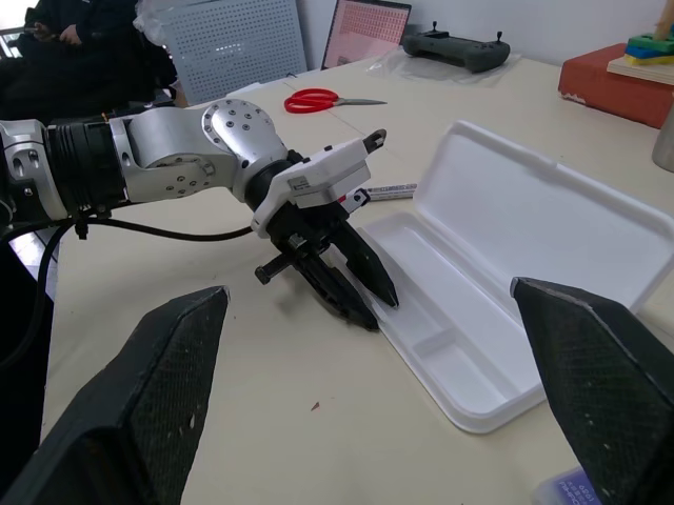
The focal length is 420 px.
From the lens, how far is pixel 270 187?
289 mm

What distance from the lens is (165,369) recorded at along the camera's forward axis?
0.07 metres

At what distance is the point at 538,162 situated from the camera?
28.8 centimetres

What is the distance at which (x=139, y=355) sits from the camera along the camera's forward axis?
0.218 ft

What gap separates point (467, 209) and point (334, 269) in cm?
12.8

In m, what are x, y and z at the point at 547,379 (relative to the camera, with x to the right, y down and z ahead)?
(0.046, 0.027, 0.086)

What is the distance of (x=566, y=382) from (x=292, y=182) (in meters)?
0.22

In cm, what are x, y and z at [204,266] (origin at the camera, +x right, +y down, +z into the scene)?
(-11.2, 1.3, 37.3)

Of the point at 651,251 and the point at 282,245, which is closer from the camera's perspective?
the point at 651,251

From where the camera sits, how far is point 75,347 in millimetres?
321

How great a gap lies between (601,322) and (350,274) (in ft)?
0.89

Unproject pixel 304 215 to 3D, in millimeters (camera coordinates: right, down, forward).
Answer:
(-17, -27, 301)

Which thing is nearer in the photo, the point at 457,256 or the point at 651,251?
the point at 651,251

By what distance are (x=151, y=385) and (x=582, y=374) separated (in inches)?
2.90

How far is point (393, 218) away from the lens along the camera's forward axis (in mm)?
402

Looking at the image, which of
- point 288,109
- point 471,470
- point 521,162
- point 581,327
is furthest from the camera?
point 288,109

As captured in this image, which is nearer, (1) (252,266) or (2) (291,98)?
(1) (252,266)

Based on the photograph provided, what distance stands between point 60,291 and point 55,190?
141mm

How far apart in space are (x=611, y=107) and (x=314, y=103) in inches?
17.00

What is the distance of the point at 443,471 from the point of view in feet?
0.72

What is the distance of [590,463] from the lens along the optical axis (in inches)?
2.81

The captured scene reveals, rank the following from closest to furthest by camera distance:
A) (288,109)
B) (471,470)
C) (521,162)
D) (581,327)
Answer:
(581,327) → (471,470) → (521,162) → (288,109)

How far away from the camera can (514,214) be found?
30.5cm
